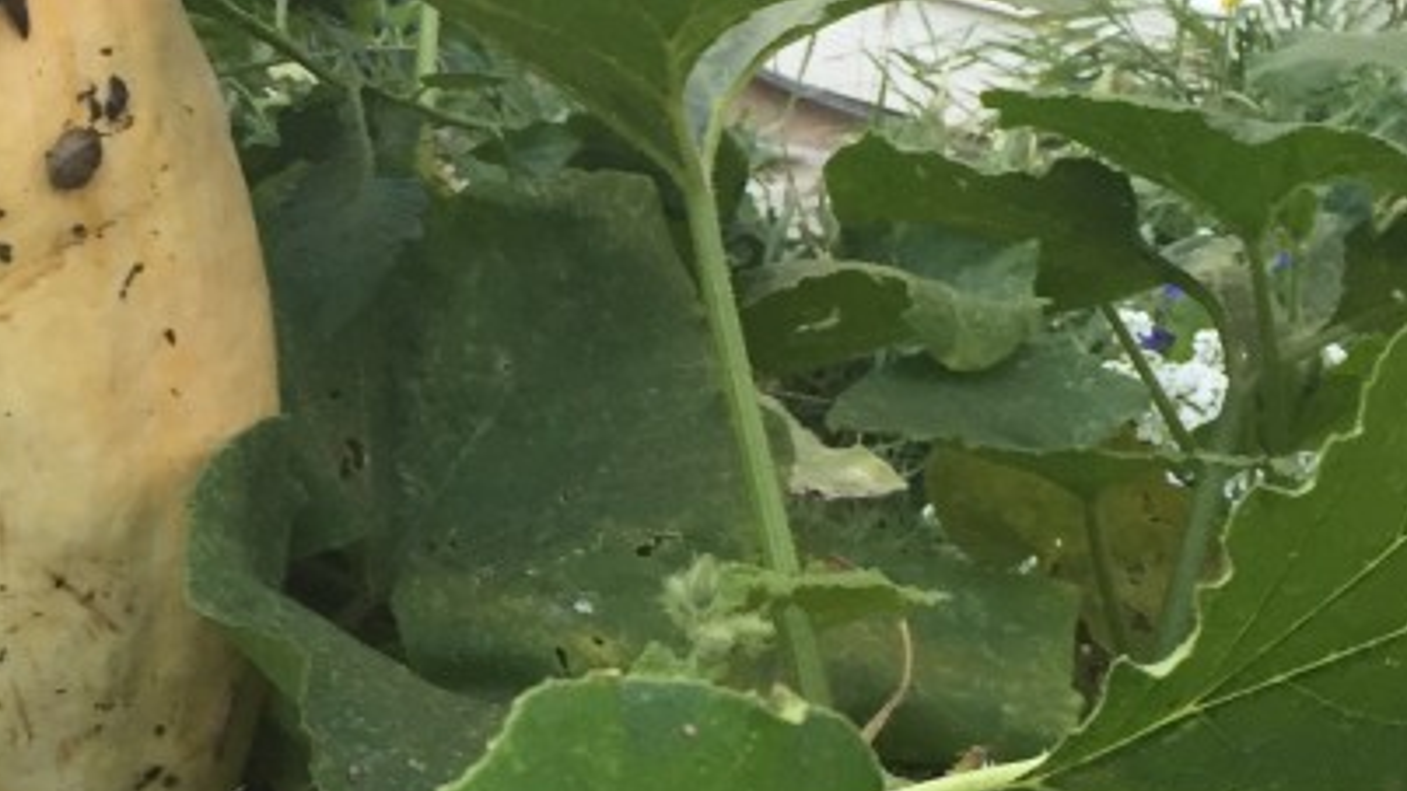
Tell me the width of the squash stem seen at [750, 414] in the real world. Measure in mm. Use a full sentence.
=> The estimated width of the squash stem seen at [750, 414] is 11 millimetres.
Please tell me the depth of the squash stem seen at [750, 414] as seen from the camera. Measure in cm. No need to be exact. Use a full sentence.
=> The squash stem seen at [750, 414] appears at a camera distance of 121 centimetres.
